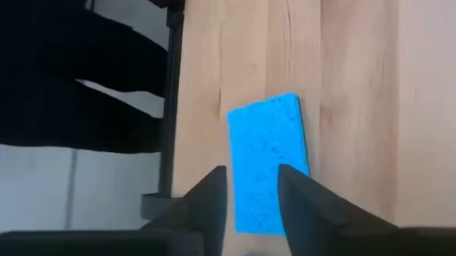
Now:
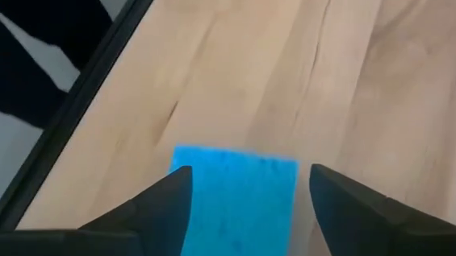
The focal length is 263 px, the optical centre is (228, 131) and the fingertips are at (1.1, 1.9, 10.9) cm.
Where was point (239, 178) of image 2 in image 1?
[263, 116]
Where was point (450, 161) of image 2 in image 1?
[395, 48]
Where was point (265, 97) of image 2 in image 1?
[267, 61]
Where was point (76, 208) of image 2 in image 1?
[194, 174]
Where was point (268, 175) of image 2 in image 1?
[278, 109]
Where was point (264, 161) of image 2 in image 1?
[274, 100]
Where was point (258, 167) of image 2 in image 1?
[271, 106]
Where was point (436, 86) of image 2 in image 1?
out of view
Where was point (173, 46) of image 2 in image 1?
[205, 56]
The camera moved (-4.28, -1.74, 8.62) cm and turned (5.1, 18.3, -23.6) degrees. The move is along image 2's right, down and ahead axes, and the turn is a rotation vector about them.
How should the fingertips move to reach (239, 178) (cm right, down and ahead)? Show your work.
In image 1: (263, 116)
Lens distortion: small
Without the rotation = (263, 116) rotated by (-5.1, -18.3, 23.6) degrees = (179, 137)
Disparity in x = 179 - 239 = -60 px
Pixels from centre = 179 - 228 = -49 px
Depth = (focal length * move right - pixels from centre * move ahead) / disparity = (263 * (-4.28) - (-49) * 8.62) / (-60) = (-1125.64 - (-422.38)) / (-60) = -703.26 / (-60) = 11.7 cm
Right of the camera = (x - centre x) * depth / focal length = (239 - 228) * 11.7 / 263 = 0.5 cm
Down from the camera = (y - centre y) * depth / focal length = (178 - 131) * 11.7 / 263 = 2.1 cm
Offset = (right, down, depth) - fingertips = (0.5, 2.1, 11.7) - (1.1, 1.9, 10.9) = (-0.6, 0.2, 0.8) cm
Between the fingers? maybe
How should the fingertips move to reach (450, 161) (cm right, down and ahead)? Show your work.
In image 1: (395, 48)
Lens distortion: small
Without the rotation = (395, 48) rotated by (-5.1, -18.3, 23.6) degrees = (306, 129)
Disparity in x = 306 - 450 = -144 px
Pixels from centre = 306 - 228 = 78 px
Depth = (focal length * move right - pixels from centre * move ahead) / disparity = (263 * (-4.28) - 78 * 8.62) / (-144) = (-1125.64 - 672.36) / (-144) = -1798 / (-144) = 12.5 cm
Right of the camera ~ 10.7 cm
Down from the camera ~ 1.5 cm
Offset = (right, down, depth) - fingertips = (10.7, 1.5, 12.5) - (1.1, 1.9, 10.9) = (9.6, -0.4, 1.6) cm
Between the fingers? no
